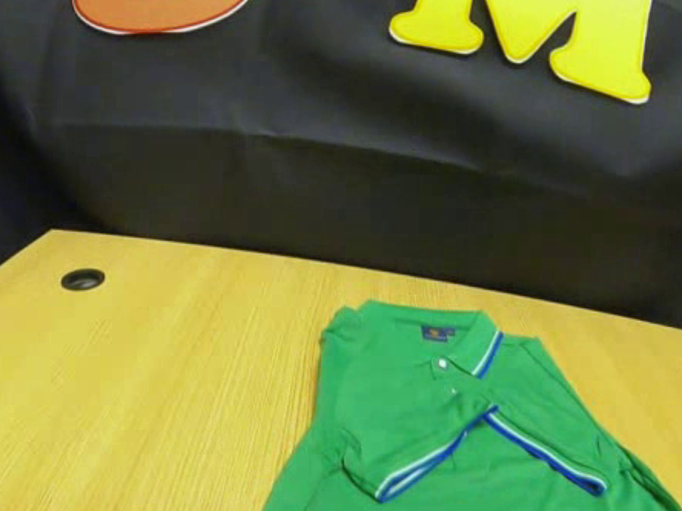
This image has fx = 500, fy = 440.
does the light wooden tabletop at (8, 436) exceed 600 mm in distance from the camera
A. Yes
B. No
B. No
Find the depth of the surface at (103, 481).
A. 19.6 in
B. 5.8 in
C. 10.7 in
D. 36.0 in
C. 10.7 in
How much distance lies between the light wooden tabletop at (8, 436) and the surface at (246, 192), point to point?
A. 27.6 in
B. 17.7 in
B. 17.7 in
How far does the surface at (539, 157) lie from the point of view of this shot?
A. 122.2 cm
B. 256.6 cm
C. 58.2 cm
C. 58.2 cm
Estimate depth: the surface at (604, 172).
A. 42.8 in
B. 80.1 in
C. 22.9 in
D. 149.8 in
C. 22.9 in
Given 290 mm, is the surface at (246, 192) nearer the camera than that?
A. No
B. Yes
A. No
